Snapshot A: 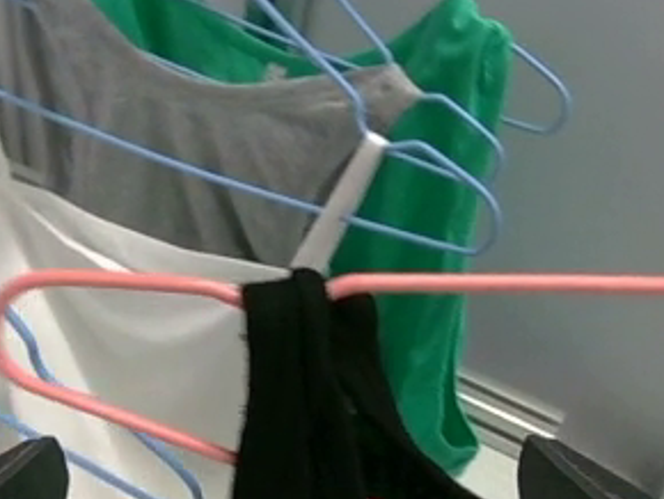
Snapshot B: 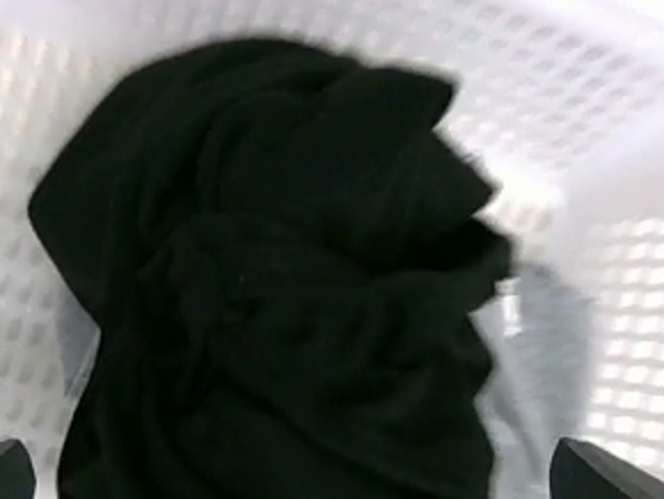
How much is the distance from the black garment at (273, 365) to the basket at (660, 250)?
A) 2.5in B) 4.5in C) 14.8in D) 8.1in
D)
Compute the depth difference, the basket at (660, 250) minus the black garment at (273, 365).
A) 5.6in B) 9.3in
A)
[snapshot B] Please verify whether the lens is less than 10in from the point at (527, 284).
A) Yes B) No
B)
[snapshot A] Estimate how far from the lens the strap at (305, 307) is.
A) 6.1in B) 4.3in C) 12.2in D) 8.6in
D)
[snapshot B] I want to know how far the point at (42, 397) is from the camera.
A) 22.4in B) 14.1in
B)
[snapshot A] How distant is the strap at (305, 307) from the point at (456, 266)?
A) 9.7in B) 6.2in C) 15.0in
C)
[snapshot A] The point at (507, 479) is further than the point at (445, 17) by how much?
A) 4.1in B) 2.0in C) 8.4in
C)
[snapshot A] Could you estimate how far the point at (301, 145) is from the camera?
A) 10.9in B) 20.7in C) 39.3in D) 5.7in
B)
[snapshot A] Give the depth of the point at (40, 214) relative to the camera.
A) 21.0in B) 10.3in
A)
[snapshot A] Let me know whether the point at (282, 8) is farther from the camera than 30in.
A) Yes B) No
B)
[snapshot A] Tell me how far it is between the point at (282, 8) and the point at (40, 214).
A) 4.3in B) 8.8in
B)
